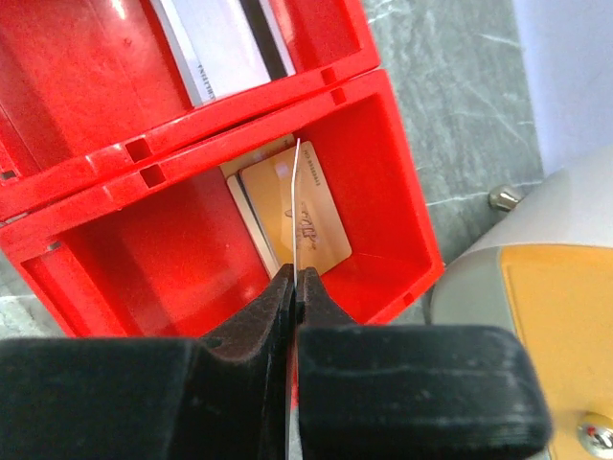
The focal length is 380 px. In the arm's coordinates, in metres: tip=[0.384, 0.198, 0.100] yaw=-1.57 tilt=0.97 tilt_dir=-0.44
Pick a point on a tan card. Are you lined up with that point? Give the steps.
Tan card: pixel (324, 246)
Going straight down, the gripper lands at: (228, 249)
Error right in the picture ≈ 0.066 m
Error up in the picture ≈ 0.000 m
Picture right, in the arm's axes = (cos(yaw), sin(yaw)) = (cos(-1.57), sin(-1.57)) = (0.001, -1.000)
Picture up, in the arm's axes = (-sin(yaw), cos(yaw)) = (1.000, 0.001)
Move = error right × picture right + error up × picture up = 0.066 × (0.001, -1.000) + 0.000 × (1.000, 0.001) = (0.000, -0.066) m
New position = tip + move = (0.384, 0.198) + (0.000, -0.066) = (0.384, 0.132) m
Length of the move = √(0.000² + (-0.066)²) = 0.066 m
Lined up (within 0.02 m)? 0.066 ≥ 0.02, so no
